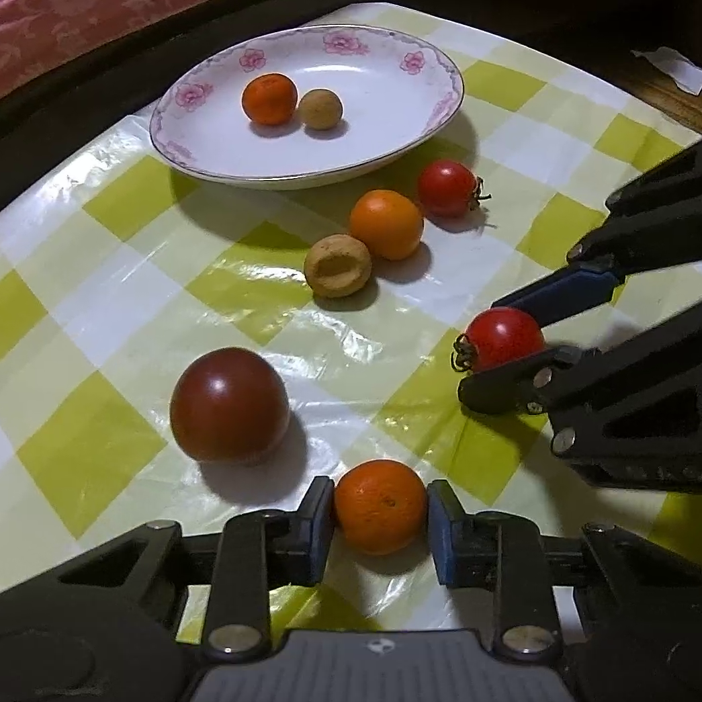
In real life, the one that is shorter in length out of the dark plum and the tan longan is the tan longan.
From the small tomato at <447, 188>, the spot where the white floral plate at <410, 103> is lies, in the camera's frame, 1.3 cm left, 7.9 cm up and 5.2 cm forward.
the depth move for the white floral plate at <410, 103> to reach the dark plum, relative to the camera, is closer
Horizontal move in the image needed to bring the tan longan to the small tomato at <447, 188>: right.
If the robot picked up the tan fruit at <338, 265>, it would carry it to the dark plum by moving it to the left in the frame.
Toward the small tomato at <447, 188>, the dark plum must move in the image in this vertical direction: up.
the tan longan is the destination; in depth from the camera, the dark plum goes farther
